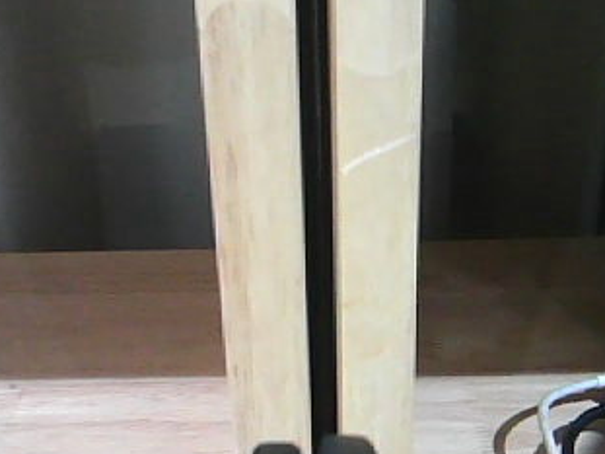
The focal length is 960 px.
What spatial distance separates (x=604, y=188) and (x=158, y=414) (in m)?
0.322

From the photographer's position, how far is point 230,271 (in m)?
0.193

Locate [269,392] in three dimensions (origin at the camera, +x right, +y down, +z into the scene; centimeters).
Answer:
(-0.7, 3.4, 19.7)

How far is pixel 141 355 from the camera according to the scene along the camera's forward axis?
44.1 centimetres

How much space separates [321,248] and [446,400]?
0.755ft

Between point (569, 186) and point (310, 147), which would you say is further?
point (569, 186)

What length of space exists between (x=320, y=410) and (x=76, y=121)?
1.422ft

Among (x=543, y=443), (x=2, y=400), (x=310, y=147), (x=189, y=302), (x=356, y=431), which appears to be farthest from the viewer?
(x=189, y=302)

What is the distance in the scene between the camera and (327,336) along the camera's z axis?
194 mm

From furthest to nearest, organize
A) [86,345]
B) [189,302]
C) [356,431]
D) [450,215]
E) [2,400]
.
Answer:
[450,215] > [189,302] > [86,345] > [2,400] > [356,431]

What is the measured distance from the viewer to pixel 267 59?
17.9 cm

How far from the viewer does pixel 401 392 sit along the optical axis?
8.13 inches

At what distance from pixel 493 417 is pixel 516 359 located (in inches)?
1.82

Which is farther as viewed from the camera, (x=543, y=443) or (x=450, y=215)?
(x=450, y=215)

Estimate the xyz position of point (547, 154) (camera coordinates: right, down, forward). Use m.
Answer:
(0.146, -0.043, 0.580)

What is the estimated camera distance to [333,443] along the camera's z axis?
4.49 inches

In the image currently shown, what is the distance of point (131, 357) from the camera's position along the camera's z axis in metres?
0.439

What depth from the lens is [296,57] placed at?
0.587ft

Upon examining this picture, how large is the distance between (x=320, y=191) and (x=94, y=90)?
16.91 inches

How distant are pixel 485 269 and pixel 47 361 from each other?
0.737 feet

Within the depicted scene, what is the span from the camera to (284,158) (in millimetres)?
184

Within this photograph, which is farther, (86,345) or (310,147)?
(86,345)

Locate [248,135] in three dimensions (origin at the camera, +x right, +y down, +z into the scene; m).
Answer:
(-0.010, -0.017, 0.184)
